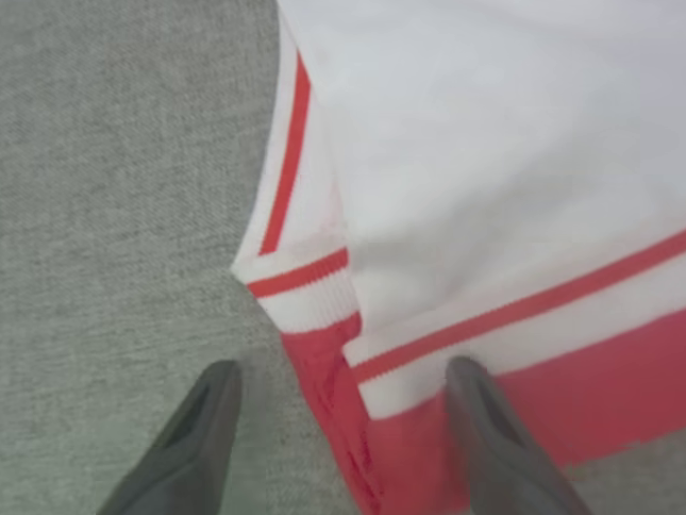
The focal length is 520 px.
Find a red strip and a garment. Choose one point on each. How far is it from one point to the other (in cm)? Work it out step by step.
Red strip: at (304, 83), depth ~ 11.6 cm
Garment: at (653, 184), depth ~ 10.0 cm
Offset in the image plane ~ 7.4 cm
Depth offset = 11.6 - 10.0 = 1.6 cm
Straight-line distance = sqrt(offset in the image plane**2 + depth offset**2) = sqrt(7.4**2 + 1.6**2) = 7.6 cm
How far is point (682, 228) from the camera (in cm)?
9.8
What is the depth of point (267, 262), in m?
0.11
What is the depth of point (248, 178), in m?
0.12
